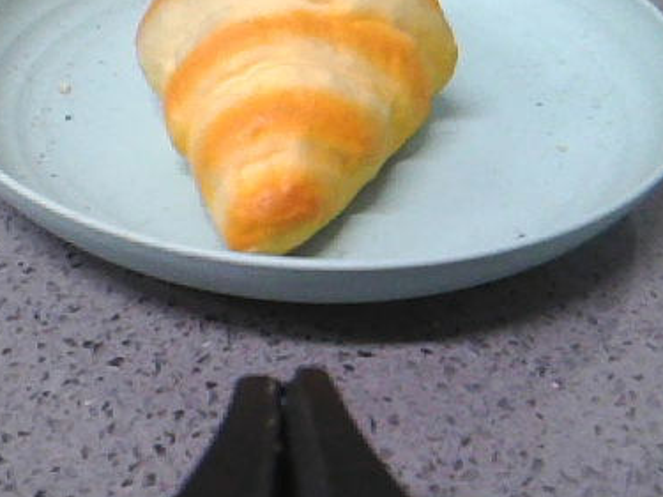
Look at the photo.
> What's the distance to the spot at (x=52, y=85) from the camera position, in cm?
24.2 cm from the camera.
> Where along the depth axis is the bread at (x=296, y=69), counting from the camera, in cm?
19.4 cm.
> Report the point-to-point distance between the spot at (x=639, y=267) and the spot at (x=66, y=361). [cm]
Roughly 12.9 cm in a straight line.
